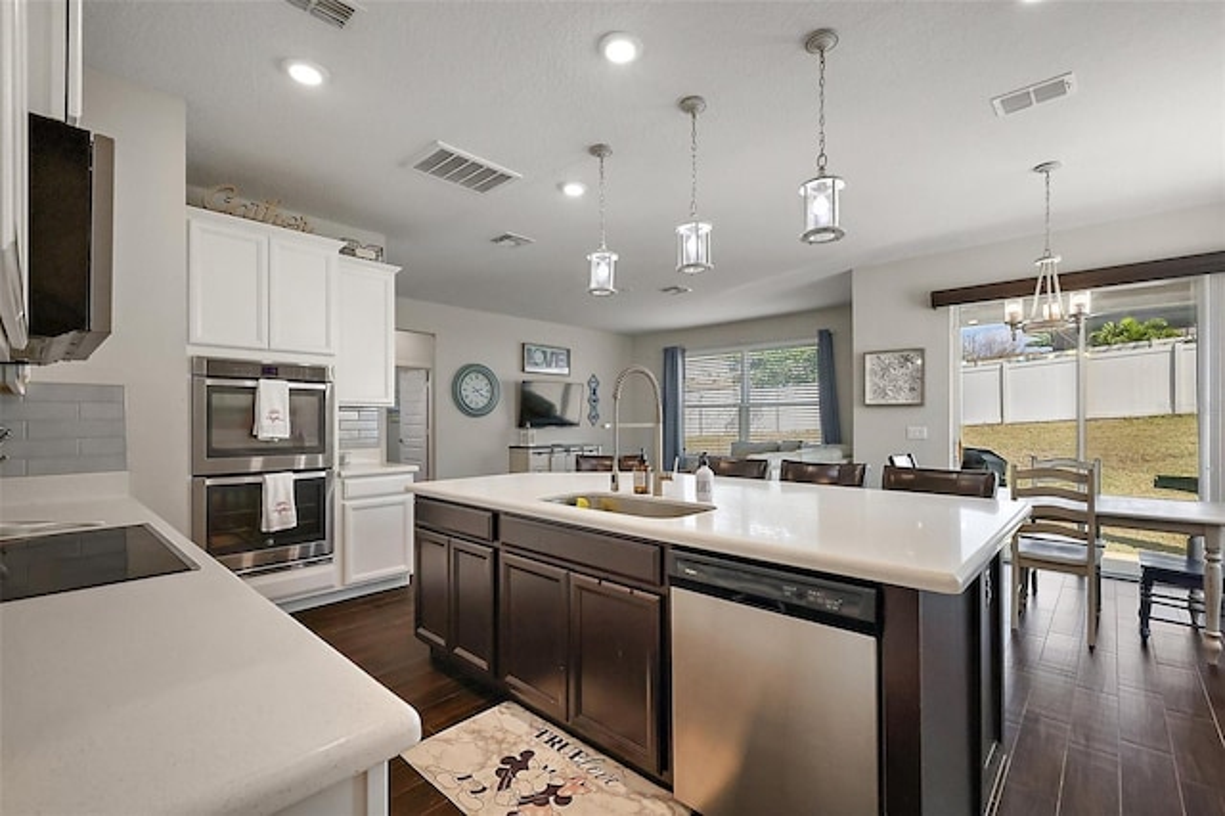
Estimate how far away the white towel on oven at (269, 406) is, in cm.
316.2
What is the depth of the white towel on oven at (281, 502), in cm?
318.8
